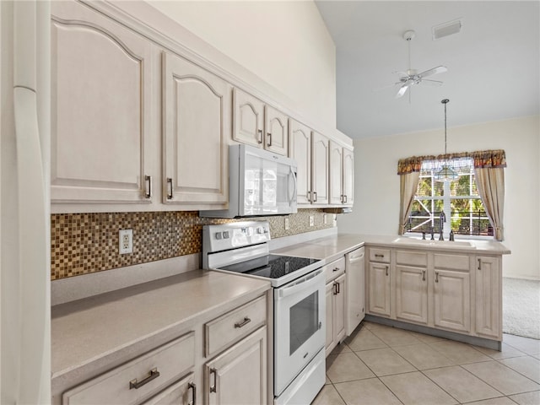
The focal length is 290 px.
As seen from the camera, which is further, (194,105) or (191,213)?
(191,213)

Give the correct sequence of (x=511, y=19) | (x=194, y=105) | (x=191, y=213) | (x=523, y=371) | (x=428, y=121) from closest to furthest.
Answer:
(x=194, y=105)
(x=191, y=213)
(x=523, y=371)
(x=511, y=19)
(x=428, y=121)

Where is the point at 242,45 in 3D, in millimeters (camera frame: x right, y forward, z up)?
(-215, 2268, 1227)

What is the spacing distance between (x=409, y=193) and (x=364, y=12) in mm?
4057

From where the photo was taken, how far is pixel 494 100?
15.4ft

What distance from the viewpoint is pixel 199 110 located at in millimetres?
1506

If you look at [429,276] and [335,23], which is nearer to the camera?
[429,276]

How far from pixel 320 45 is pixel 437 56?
5.12 feet

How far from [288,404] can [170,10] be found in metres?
2.36

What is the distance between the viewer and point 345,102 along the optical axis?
5.07m

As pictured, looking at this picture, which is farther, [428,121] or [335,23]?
[428,121]

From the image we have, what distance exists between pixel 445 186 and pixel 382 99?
250 cm

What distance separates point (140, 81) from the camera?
48.2 inches

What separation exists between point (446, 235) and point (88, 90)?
21.4ft

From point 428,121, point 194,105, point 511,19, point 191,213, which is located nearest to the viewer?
point 194,105

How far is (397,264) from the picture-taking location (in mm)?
3045

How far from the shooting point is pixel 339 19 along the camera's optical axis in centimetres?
342

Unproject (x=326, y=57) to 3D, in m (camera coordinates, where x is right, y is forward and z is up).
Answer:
(0.72, 3.68, 1.84)

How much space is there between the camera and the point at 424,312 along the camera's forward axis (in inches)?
115

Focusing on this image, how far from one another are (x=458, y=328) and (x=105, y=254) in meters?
3.09

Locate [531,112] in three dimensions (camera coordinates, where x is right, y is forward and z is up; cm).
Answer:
(453, 500, 155)

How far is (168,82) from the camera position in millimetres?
1332

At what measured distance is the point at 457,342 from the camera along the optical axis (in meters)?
2.80
